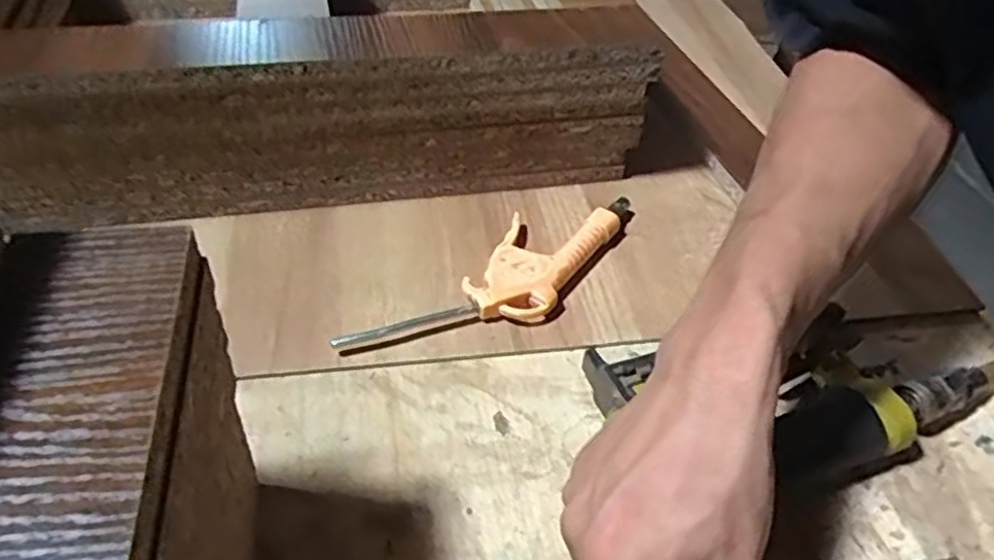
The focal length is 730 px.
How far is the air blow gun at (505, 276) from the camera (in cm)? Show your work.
Endpoints: (329, 343), (630, 203)
Actual size ~ 22.7 cm
Size in the image = sqrt((630 - 329)**2 + (343 - 203)**2) = 332 px
Distance from the camera = focal length * actual size / size in the image = 730 * 22.7 / 332 = 49.9 cm
